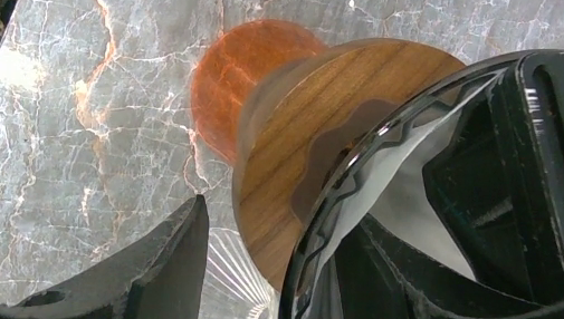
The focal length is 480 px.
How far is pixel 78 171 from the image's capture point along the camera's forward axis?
271 mm

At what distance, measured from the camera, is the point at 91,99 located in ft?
0.851

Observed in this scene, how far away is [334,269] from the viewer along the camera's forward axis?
126mm

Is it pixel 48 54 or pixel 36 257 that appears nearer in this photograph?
pixel 48 54

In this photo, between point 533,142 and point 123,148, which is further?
point 123,148

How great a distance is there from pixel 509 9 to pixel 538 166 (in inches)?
11.38

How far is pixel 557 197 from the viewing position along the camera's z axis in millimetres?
80

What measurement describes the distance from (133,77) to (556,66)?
0.728ft

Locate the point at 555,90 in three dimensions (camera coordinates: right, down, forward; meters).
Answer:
(0.047, -0.012, 0.083)

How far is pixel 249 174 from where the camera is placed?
153 mm

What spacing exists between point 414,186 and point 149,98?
16.8cm

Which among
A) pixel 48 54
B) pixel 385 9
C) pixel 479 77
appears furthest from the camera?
pixel 385 9

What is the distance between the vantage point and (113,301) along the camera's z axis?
7.0 centimetres

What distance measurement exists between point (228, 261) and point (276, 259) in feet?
0.576

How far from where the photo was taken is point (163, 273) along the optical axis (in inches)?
3.43

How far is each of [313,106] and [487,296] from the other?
0.089 m

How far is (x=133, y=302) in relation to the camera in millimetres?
71

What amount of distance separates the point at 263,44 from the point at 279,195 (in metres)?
0.135

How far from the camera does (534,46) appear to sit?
0.345 metres

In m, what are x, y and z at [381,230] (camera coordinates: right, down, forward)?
(0.023, 0.016, 0.111)

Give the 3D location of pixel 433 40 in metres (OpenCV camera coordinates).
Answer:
(0.099, -0.078, 0.316)

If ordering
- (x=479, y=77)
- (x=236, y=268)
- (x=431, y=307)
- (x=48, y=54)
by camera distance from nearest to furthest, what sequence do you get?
(x=431, y=307), (x=479, y=77), (x=48, y=54), (x=236, y=268)
